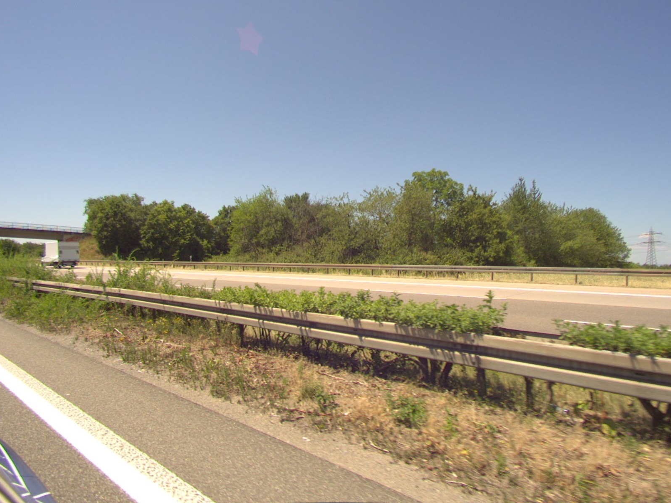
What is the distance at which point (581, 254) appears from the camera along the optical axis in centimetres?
7017

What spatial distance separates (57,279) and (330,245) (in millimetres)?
27582

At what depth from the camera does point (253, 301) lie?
14090 mm

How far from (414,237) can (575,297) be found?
30.2 m

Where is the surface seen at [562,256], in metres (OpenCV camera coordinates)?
(36.98, 0.73, 67.80)

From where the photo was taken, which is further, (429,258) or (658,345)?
(429,258)

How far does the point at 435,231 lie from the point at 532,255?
2541cm

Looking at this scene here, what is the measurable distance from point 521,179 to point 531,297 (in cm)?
5549

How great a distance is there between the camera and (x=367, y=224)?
3951cm

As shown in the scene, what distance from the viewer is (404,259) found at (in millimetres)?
38350

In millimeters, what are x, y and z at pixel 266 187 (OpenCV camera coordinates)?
(-8565, -7729, 51806)

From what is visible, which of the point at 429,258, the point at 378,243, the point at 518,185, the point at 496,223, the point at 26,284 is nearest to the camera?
the point at 26,284

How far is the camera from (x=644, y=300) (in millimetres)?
12703

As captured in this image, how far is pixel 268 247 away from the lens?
51108mm

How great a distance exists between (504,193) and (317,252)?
147ft

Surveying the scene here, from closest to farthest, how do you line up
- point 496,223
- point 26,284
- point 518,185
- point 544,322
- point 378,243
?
point 544,322
point 26,284
point 378,243
point 496,223
point 518,185

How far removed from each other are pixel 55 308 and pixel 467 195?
45.5 meters

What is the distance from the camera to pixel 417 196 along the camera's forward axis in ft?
133

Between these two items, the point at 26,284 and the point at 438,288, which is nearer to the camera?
the point at 26,284

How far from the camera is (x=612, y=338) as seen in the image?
3109 mm

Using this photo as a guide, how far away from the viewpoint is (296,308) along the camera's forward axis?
39.5 feet

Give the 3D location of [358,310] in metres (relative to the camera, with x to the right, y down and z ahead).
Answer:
(0.66, 1.60, 11.72)

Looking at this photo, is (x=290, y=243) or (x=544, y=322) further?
(x=290, y=243)
